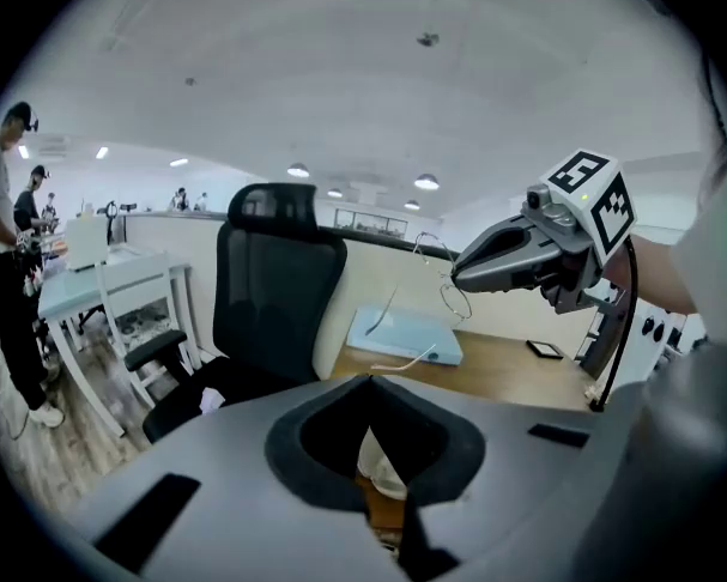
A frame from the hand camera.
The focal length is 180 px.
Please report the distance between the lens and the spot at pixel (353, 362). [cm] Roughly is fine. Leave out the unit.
43
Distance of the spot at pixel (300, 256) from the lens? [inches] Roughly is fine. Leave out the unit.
22
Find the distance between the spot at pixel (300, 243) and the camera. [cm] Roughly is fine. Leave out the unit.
56
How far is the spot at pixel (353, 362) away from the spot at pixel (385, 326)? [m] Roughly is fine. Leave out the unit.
0.16
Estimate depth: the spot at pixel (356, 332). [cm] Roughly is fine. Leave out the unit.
50
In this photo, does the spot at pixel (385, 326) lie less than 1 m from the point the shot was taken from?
Yes.
